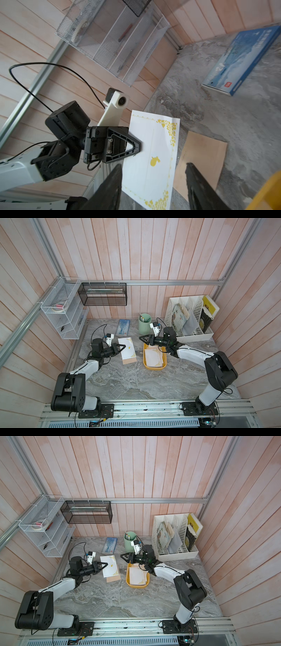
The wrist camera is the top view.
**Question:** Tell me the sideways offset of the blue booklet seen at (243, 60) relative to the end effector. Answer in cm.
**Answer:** 22.2 cm to the right

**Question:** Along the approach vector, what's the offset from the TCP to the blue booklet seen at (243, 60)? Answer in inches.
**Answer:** 9.9 in

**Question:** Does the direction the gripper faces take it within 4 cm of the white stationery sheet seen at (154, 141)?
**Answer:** no

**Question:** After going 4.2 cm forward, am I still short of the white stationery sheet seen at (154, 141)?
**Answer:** yes

